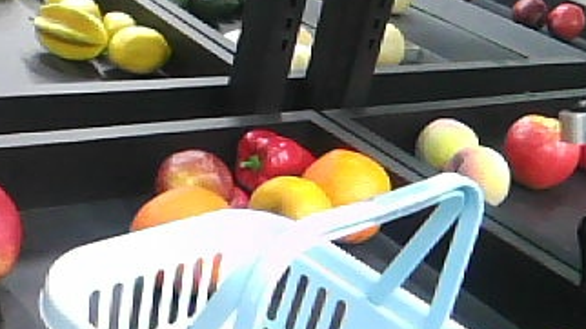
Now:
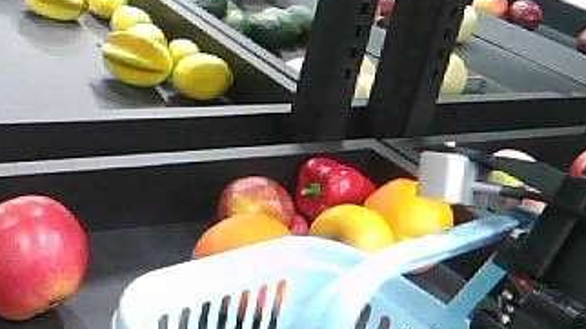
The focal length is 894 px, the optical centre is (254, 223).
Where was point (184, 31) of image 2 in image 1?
[119, 4]
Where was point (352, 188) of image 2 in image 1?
[290, 159]
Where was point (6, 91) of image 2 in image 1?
out of view
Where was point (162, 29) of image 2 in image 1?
[97, 2]
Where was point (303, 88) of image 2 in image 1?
[239, 59]
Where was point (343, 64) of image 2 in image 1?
[279, 35]
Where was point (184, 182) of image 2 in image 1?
[121, 157]
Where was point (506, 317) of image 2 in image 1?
moved
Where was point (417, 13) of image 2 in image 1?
out of view
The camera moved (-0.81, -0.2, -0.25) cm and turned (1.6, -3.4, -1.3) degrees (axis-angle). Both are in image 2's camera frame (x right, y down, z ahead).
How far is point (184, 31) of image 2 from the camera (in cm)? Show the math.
Same point in image 1: (119, 4)
Lens distortion: small
Corrected for the turn = (119, 4) rotated by (-1.6, 3.4, 1.3) degrees = (178, 29)
Disparity in x = 178 - 184 = -6 px, too small to triangulate
Depth ~ 133.5 cm
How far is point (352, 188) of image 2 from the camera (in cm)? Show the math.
Same point in image 1: (290, 159)
Lens distortion: small
Corrected for the turn = (290, 159) rotated by (-1.6, 3.4, 1.3) degrees = (344, 185)
Disparity in x = 344 - 352 = -8 px, too small to triangulate
Depth ~ 94.5 cm
